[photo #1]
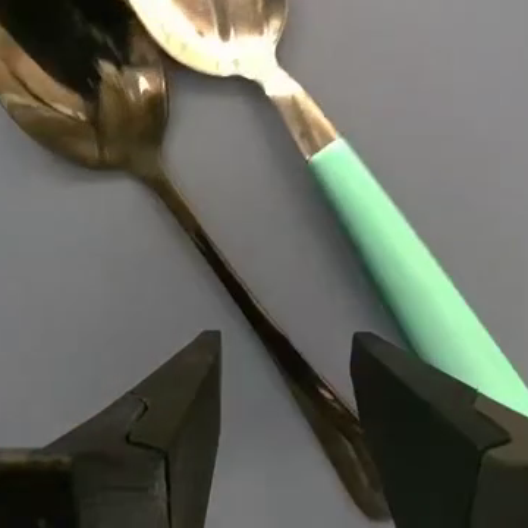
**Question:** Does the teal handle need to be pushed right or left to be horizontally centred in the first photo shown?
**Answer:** left

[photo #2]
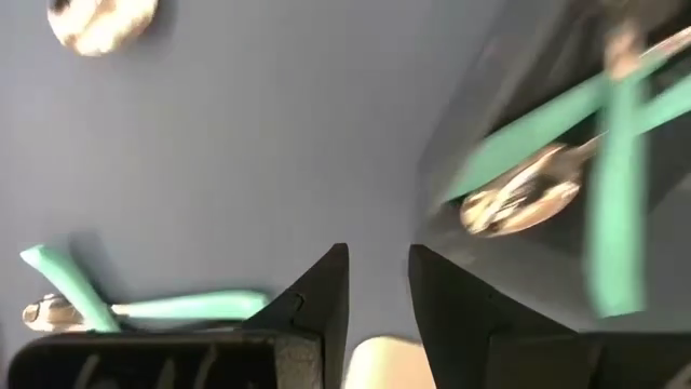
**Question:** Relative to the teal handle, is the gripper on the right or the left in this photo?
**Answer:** right

